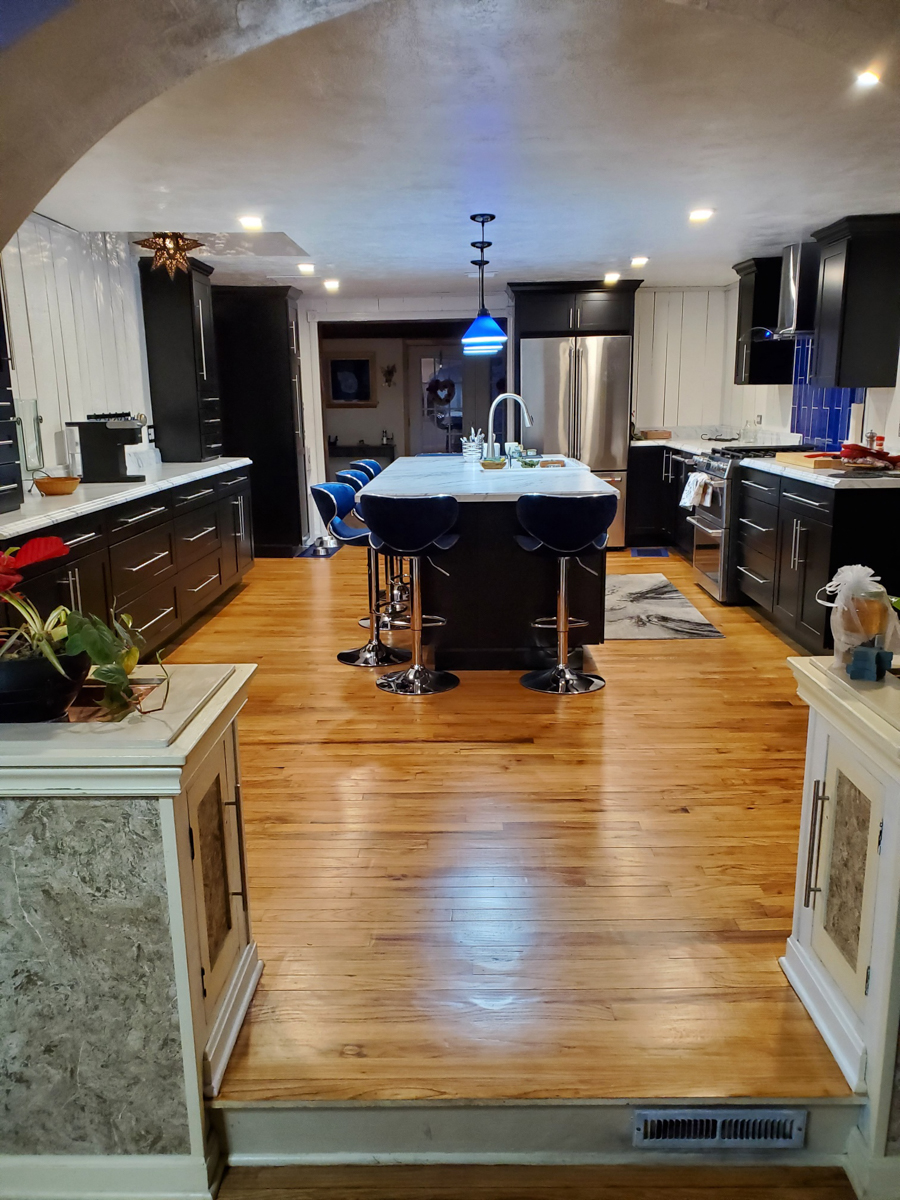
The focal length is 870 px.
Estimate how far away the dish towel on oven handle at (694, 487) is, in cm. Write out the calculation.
Edge pixels: (696, 471), (696, 506)
Physical size ≈ 25.4 cm
Size in the image = 506 - 471 = 35 px
Depth = focal length × physical size / size in the image = 870 × 25.4 / 35 = 631.4 cm
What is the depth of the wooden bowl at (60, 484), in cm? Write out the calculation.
Edge pixels: (34, 483), (79, 483)
Physical size ≈ 22.8 cm
Size in the image = 79 - 34 = 45 px
Depth = focal length × physical size / size in the image = 870 × 22.8 / 45 = 440.8 cm
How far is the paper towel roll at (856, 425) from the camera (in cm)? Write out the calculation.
Edge pixels: (857, 402), (854, 443)
Physical size ≈ 27.4 cm
Size in the image = √((857 - 854)² + (443 - 402)²) = 41 px
Depth = focal length × physical size / size in the image = 870 × 27.4 / 41 = 581.4 cm
